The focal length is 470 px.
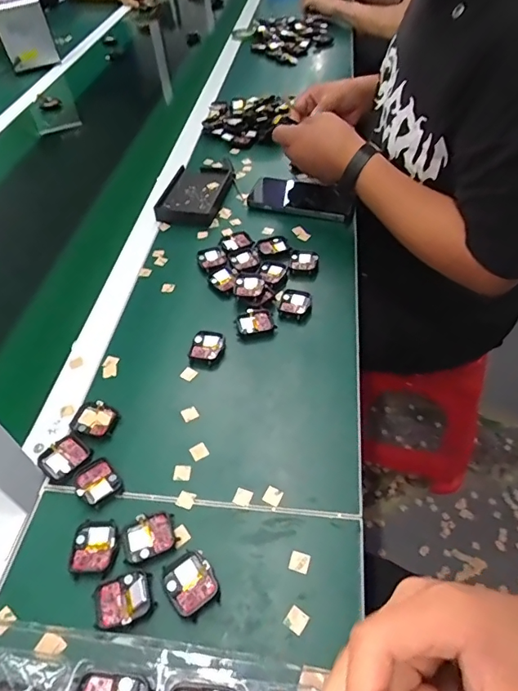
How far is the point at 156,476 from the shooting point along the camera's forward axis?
0.456 metres

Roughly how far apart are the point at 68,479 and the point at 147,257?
0.336m

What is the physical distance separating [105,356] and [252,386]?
0.180m

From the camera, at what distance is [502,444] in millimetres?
1269

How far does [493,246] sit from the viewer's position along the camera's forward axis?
0.610m

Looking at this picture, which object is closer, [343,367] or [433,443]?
[343,367]

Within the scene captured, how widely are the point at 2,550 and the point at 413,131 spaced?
648 millimetres

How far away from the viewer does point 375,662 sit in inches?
7.93

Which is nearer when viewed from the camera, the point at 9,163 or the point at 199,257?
the point at 199,257

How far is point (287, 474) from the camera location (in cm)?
45.2

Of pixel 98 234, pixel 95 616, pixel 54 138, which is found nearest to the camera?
pixel 95 616

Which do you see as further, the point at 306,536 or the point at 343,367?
the point at 343,367

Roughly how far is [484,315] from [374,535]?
60.9 centimetres

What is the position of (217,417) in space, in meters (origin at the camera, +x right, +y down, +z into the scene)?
(-0.043, 0.076, 0.496)

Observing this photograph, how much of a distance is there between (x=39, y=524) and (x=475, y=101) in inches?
25.06

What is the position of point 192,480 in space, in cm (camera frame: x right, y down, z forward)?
(-6.3, 12.9, 45.2)

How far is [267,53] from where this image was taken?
120.3cm

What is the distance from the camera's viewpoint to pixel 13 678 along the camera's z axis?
29.2 cm

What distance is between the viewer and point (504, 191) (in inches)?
22.25

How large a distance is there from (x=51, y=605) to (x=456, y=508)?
3.392ft

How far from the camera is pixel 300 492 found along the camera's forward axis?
0.441m

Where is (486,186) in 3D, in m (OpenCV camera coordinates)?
(0.268, -0.187, 0.560)

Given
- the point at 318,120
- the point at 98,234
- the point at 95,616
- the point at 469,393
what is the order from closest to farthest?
1. the point at 95,616
2. the point at 318,120
3. the point at 98,234
4. the point at 469,393
